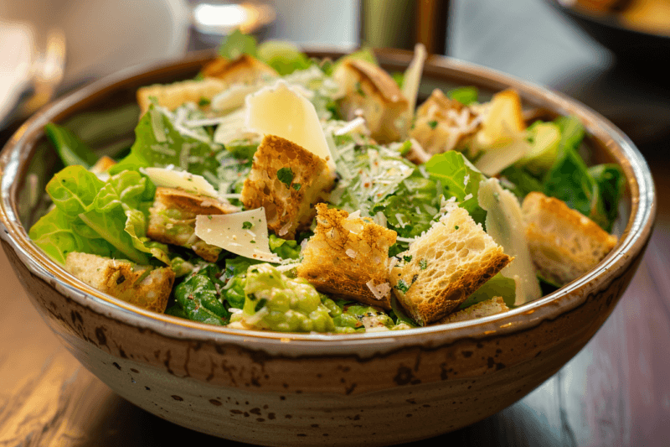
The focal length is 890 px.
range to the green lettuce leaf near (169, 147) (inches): 12.6
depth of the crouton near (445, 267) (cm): 26.6
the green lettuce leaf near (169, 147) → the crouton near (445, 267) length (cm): 11.6
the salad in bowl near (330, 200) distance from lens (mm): 295
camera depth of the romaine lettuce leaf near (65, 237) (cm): 29.5
